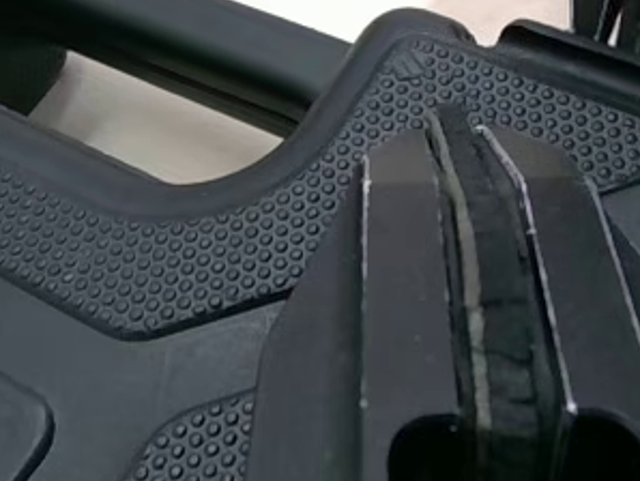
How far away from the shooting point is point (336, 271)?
0.256 feet

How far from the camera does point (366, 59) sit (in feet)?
0.41

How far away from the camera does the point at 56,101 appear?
199mm

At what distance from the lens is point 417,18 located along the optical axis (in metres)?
0.13

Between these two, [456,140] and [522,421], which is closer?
[522,421]

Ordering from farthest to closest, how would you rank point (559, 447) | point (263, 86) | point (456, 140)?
1. point (263, 86)
2. point (456, 140)
3. point (559, 447)

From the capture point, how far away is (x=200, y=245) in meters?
0.11

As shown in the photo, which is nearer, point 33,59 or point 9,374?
point 9,374

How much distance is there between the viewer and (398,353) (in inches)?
2.42

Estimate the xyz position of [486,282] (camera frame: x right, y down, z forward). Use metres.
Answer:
(0.013, 0.003, 0.067)

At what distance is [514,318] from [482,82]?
63 millimetres

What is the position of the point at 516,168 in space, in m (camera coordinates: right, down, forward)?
(0.021, -0.008, 0.087)

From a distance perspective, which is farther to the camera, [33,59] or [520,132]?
[33,59]

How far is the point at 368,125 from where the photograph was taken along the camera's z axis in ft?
0.38

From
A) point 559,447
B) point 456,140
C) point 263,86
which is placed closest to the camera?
point 559,447

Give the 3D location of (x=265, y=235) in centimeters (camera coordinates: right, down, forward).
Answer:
(-0.7, -0.1, 10.8)

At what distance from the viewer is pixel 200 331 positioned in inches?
4.08

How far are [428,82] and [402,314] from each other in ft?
0.20

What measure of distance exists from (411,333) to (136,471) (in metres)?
0.05

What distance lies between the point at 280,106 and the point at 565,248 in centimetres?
10.0

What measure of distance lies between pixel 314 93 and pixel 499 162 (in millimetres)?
67

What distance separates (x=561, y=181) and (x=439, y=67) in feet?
0.14

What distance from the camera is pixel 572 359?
59mm
